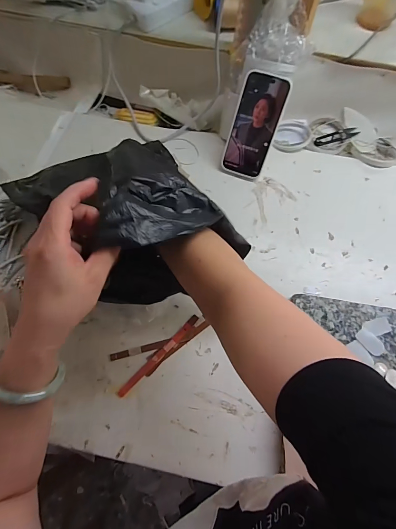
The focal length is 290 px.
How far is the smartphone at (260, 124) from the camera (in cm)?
53.1
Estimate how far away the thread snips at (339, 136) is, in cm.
61.7
